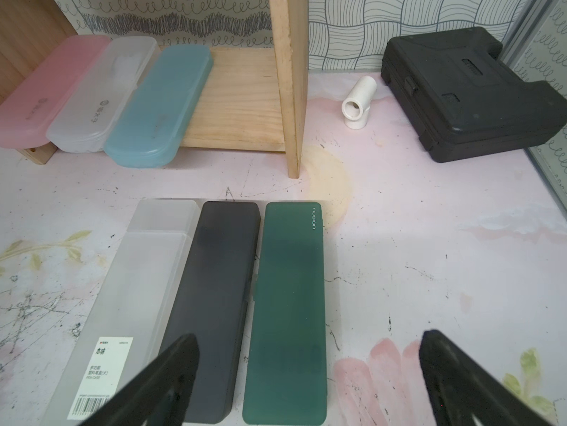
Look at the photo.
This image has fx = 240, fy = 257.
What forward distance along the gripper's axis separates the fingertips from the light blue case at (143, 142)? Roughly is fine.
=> About 20 cm.
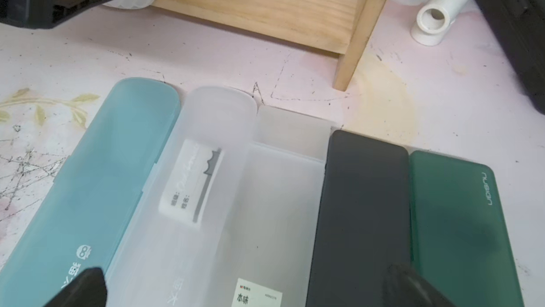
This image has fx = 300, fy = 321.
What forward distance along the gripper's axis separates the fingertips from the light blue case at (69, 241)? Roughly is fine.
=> About 10 cm.
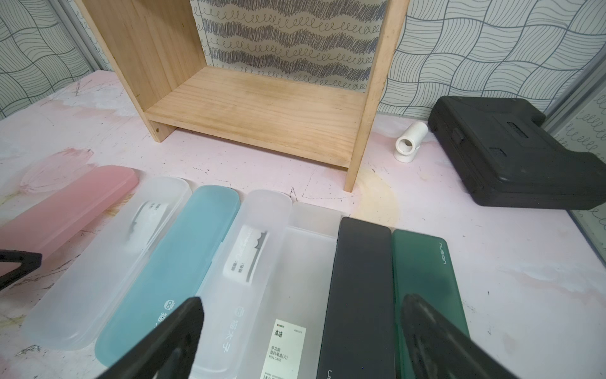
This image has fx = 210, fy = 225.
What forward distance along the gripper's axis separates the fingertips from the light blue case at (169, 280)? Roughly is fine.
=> About 11 cm.
